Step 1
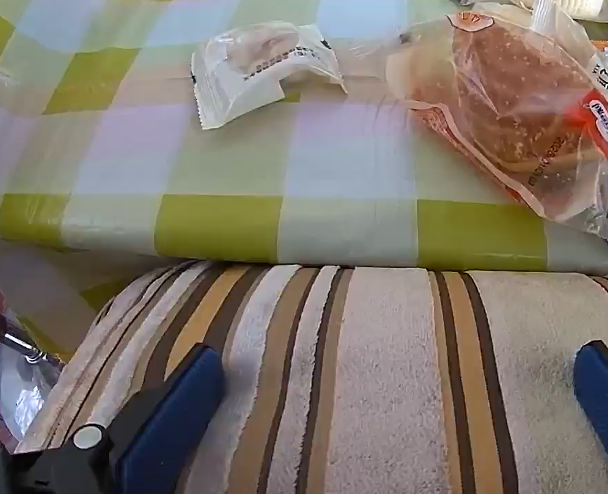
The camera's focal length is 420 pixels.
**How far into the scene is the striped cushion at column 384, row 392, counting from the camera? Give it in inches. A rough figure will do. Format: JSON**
{"result_in": 4}

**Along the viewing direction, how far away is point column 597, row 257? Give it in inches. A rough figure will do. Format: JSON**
{"result_in": 6}

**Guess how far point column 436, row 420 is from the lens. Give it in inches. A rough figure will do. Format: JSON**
{"result_in": 4}

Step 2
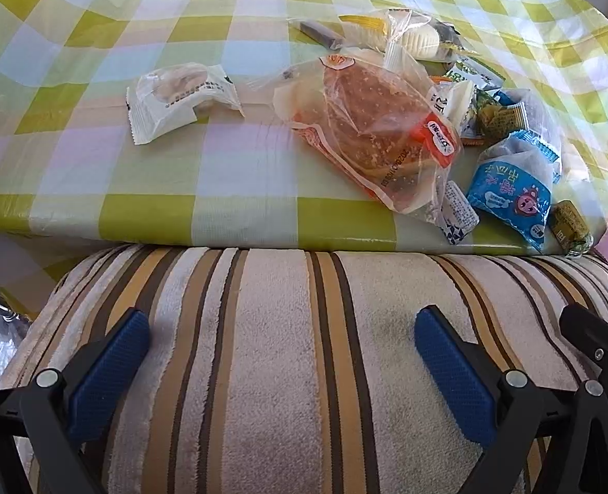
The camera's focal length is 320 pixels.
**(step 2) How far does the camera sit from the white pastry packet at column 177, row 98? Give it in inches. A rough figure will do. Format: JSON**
{"result_in": 7}

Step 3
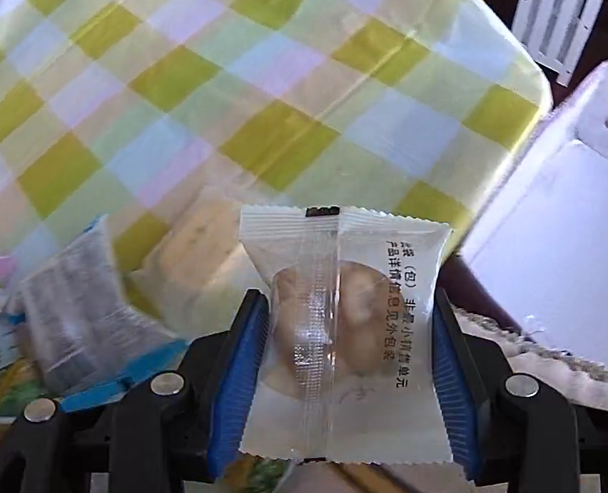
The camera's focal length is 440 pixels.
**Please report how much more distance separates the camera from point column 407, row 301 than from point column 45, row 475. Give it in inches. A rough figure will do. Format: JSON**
{"result_in": 2}

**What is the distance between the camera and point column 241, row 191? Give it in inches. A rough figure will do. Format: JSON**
{"result_in": 10}

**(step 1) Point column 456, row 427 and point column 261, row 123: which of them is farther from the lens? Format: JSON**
{"result": "point column 261, row 123"}

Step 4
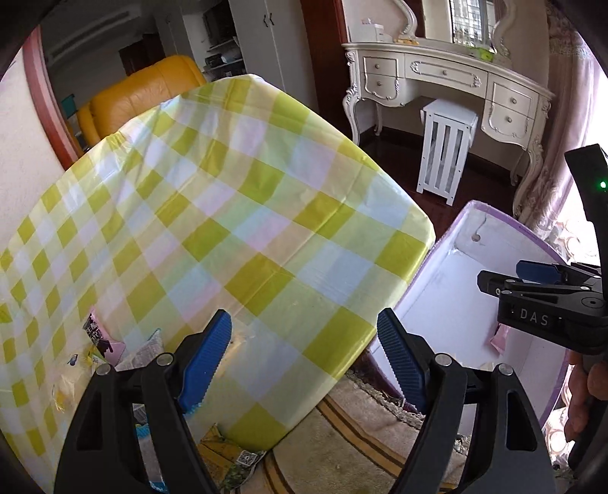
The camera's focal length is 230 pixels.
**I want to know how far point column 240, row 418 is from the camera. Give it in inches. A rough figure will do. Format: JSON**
{"result_in": 6}

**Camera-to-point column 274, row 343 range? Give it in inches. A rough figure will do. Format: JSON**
{"result_in": 8}

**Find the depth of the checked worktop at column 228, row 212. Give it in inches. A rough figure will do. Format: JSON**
{"result_in": 12}

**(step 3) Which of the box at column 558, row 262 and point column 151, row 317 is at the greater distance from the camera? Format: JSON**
{"result": "box at column 558, row 262"}

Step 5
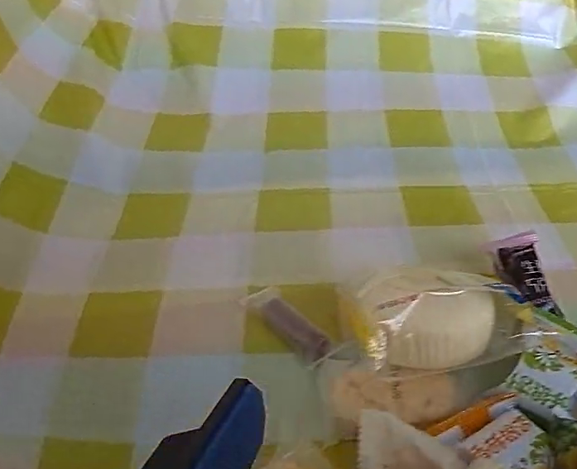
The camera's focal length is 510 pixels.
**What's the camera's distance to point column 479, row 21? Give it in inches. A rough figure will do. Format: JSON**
{"result_in": 21}

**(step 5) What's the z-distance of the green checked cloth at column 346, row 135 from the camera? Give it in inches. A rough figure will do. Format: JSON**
{"result_in": 18}

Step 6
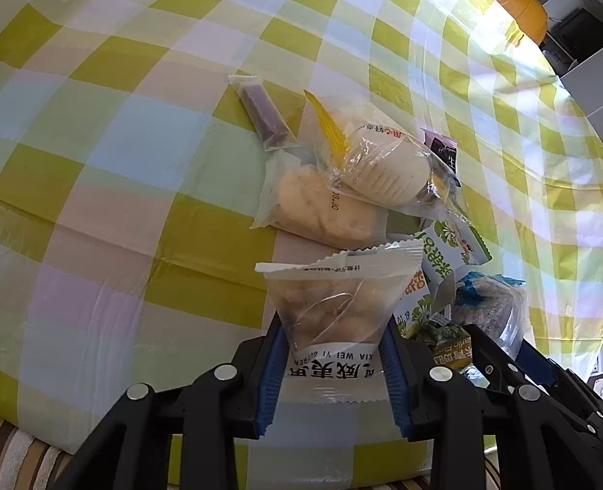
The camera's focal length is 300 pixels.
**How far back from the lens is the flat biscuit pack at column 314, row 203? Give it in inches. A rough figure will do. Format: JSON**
{"result_in": 6}

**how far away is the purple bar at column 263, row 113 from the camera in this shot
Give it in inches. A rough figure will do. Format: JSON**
{"result_in": 7}

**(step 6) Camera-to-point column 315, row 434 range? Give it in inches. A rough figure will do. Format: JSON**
{"result_in": 5}

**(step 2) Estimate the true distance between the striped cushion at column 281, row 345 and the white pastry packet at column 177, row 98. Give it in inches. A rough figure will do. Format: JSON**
{"result_in": 6}

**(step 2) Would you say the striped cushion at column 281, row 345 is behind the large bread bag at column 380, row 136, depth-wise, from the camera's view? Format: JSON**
{"result": false}

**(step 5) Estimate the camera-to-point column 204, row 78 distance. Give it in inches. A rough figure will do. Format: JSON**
{"result_in": 20}

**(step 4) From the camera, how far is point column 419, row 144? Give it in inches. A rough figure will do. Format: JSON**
{"result_in": 59}

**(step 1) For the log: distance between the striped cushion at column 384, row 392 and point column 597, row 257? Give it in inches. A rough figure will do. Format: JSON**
{"result_in": 5}

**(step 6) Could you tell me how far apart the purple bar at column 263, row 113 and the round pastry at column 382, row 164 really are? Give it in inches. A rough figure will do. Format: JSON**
{"result_in": 3}

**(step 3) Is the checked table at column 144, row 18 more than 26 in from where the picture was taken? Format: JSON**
{"result": false}

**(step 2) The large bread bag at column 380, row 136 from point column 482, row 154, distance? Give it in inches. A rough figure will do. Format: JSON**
{"result_in": 4}

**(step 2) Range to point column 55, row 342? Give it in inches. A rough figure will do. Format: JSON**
{"result_in": 4}

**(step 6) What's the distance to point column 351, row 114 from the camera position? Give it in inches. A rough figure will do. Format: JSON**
{"result_in": 5}

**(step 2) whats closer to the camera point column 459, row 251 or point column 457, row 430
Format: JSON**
{"result": "point column 457, row 430"}

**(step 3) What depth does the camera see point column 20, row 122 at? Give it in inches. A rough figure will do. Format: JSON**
{"result_in": 12}

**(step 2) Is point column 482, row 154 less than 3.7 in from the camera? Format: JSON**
{"result": false}

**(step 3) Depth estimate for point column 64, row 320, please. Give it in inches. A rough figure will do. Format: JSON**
{"result_in": 7}

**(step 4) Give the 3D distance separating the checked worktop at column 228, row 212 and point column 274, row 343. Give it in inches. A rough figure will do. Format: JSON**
{"result_in": 8}

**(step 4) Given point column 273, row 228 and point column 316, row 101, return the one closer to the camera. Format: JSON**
{"result": "point column 273, row 228"}

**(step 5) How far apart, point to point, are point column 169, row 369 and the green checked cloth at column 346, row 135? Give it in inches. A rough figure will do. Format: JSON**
{"result_in": 11}

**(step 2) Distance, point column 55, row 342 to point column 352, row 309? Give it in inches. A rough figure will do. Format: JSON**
{"result_in": 5}

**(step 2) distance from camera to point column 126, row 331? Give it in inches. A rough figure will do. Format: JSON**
{"result_in": 4}

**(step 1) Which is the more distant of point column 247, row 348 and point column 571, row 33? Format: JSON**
{"result": "point column 571, row 33"}

